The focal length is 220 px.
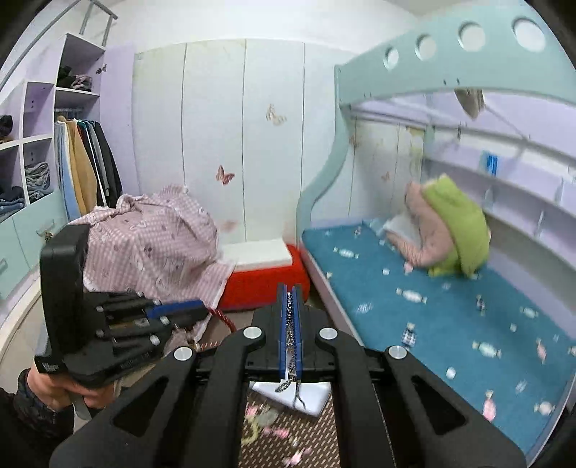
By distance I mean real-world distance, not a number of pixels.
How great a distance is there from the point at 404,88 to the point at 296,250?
1.262 meters

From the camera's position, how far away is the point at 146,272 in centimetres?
71.8

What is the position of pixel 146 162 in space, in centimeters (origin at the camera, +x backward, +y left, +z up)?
(-120.2, 93.2, 47.6)

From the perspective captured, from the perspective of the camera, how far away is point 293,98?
125.8cm

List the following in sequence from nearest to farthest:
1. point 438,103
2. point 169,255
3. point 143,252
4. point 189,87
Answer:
point 143,252
point 169,255
point 189,87
point 438,103

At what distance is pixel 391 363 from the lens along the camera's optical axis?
6.0cm

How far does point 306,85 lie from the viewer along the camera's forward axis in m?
1.231

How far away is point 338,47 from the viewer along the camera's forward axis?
3.714 ft

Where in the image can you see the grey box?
(309, 394)

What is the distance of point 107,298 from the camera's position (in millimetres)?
158

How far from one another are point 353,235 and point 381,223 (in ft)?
0.871

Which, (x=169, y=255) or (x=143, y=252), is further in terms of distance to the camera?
(x=169, y=255)

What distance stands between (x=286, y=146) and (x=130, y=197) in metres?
1.029

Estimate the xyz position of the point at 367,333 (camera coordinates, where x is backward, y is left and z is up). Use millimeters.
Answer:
(-788, -319, -398)

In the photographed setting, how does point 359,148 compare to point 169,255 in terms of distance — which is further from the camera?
point 359,148

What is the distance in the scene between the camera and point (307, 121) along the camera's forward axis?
134.1 centimetres

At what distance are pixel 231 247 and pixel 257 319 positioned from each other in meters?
1.493

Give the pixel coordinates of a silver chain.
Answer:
[288, 338]

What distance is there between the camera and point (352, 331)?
0.850 meters
